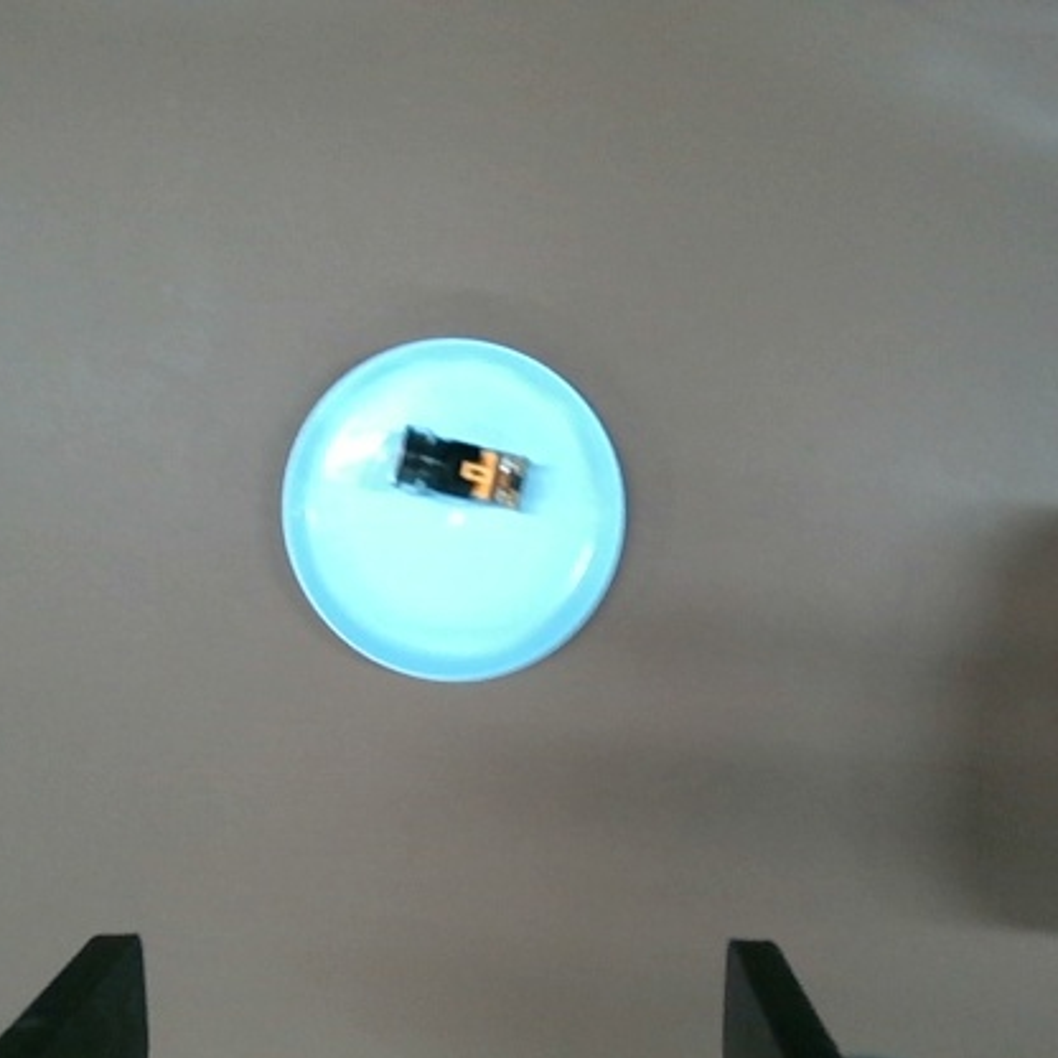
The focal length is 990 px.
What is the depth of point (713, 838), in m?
0.59
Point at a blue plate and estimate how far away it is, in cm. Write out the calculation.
Position in the image: (451, 591)
Opposite edges: (283, 509), (624, 509)
Apparent size = 624 - 283 = 341 px
Real size ~ 18.7 cm
Depth = focal length * real size / apparent size = 990 * 18.7 / 341 = 54.3 cm
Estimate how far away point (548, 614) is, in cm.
55.6
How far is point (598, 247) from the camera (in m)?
0.55
